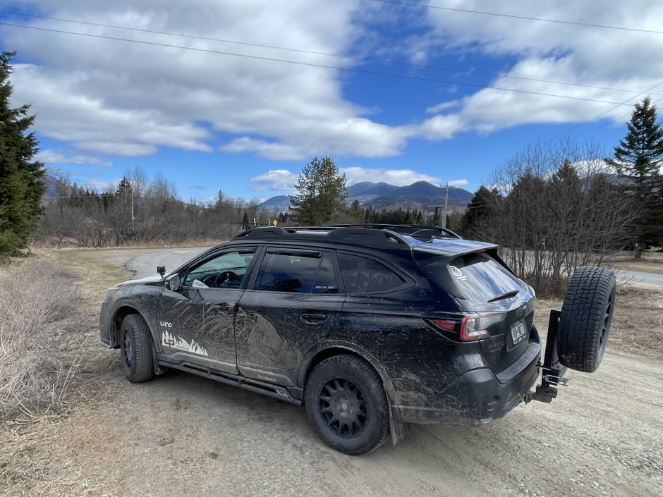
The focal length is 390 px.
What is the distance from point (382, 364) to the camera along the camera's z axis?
2.84 metres

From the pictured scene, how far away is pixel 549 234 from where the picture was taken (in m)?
12.8

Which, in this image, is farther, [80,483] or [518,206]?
[518,206]

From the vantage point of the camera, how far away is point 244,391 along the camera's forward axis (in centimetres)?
429

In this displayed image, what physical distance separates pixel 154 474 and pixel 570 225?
13307 mm

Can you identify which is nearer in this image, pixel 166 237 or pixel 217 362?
pixel 217 362

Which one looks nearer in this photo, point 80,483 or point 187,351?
point 80,483

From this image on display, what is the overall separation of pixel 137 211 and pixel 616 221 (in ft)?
164

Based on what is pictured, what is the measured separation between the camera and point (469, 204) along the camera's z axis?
140 feet

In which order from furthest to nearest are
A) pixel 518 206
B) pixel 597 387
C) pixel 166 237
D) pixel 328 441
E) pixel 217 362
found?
pixel 166 237
pixel 518 206
pixel 597 387
pixel 217 362
pixel 328 441

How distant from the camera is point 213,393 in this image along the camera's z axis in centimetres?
421

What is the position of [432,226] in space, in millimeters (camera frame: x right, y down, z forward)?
(1073, -232, 4082)

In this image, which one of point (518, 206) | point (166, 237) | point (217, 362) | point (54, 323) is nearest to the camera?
point (217, 362)

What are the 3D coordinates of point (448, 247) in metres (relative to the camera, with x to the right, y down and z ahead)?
(0.97, -0.01, 3.17)

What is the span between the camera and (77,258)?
920 inches

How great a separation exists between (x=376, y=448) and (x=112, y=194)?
62.0m

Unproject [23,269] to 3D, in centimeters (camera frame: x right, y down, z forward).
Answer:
(-755, 52, 945)

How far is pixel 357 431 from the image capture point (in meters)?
3.04

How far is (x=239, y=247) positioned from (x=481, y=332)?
2.44 metres

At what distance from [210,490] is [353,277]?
1.82m

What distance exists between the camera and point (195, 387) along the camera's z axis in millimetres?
4371

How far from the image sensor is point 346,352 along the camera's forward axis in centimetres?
305

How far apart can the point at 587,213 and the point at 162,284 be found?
42.0 ft
